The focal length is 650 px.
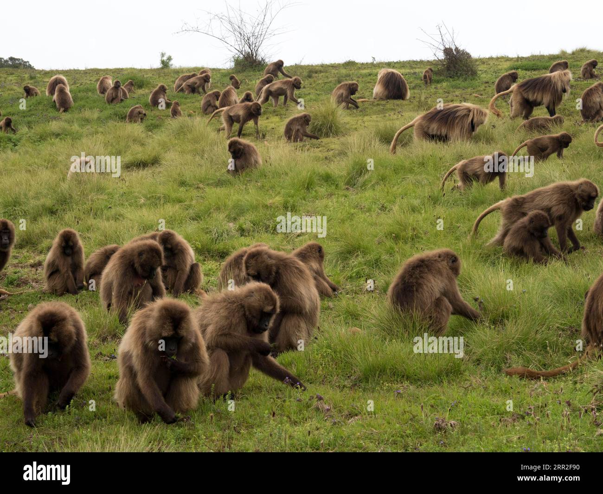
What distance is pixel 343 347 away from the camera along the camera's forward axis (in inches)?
266

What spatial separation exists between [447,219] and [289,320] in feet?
13.8

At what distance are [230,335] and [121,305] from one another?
2.35m

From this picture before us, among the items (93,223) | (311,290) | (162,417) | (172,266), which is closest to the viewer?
(162,417)

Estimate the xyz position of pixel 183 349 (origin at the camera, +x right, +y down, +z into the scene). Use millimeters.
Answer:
(-995, 860, 5445)

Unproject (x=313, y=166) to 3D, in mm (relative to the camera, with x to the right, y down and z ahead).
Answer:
(250, -1629, 13117)

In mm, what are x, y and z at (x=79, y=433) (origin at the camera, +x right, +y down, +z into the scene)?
(-1841, 1543, 5359)

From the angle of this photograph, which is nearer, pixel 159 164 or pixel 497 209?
pixel 497 209

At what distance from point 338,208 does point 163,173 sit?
4.65 meters

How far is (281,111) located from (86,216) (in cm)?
970

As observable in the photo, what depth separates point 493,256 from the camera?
30.0 feet

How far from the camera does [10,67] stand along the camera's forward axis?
115 feet

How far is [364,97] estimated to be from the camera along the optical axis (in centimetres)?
2198

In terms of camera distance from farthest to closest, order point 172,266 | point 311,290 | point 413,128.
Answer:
point 413,128
point 172,266
point 311,290

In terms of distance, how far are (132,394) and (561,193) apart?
649 centimetres

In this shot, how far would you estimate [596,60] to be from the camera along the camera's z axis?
2281 centimetres

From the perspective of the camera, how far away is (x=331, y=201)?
471 inches

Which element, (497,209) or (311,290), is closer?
(311,290)

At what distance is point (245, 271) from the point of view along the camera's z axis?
7129mm

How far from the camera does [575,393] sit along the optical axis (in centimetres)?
549

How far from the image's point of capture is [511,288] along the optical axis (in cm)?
764

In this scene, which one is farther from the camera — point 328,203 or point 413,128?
point 413,128
